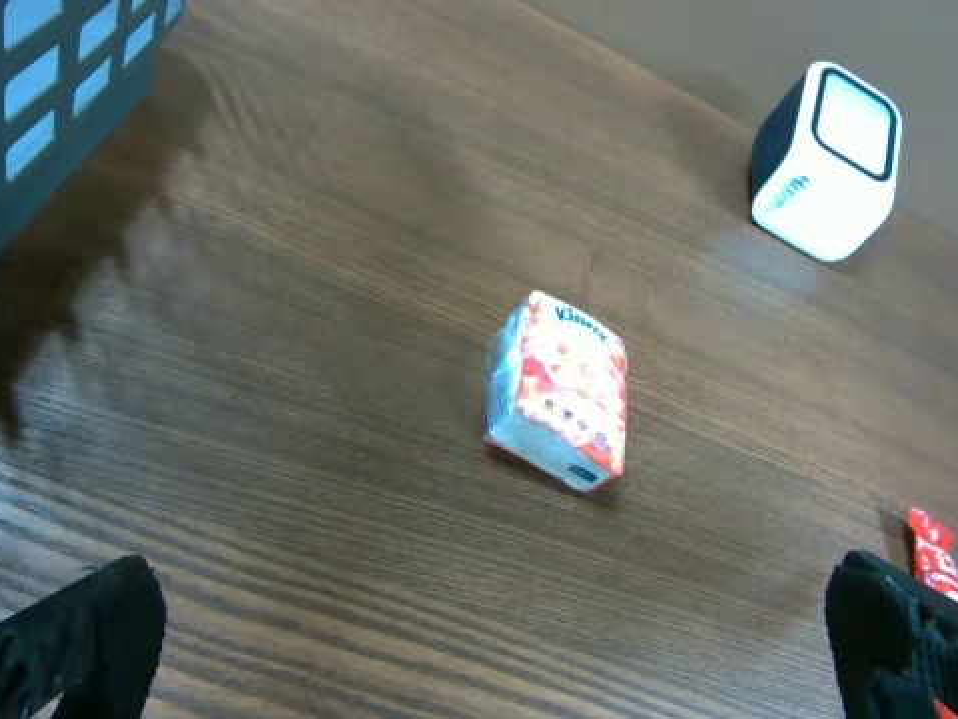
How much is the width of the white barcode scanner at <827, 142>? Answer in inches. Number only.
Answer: 4.6
